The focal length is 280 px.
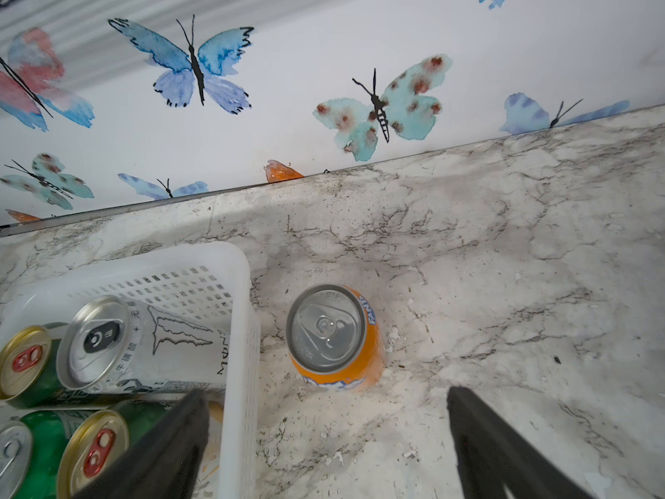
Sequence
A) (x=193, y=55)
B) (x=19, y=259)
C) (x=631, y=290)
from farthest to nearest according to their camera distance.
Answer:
(x=19, y=259) > (x=193, y=55) > (x=631, y=290)

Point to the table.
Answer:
[525,259]

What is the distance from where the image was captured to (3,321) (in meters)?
0.252

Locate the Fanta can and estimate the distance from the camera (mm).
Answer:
(335, 337), 175 mm

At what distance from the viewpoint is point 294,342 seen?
0.180m

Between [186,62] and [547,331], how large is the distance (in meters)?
0.431

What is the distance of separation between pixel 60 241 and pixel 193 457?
566mm

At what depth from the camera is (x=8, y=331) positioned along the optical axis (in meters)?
0.249

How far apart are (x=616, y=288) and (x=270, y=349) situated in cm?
32.6

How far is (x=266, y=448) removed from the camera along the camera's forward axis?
25.9cm

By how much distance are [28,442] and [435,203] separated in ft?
1.327

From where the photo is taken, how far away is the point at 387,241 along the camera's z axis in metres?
0.325

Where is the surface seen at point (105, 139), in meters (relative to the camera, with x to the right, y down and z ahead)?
(-0.313, -0.141, 0.369)

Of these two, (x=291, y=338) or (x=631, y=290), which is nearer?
(x=291, y=338)

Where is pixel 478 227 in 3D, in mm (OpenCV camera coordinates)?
(157, -22, 308)

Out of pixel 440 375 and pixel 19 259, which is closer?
pixel 440 375

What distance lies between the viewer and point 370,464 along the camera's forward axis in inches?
9.38

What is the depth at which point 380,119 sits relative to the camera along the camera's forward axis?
33.9cm

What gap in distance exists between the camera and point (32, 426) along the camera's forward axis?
0.639ft
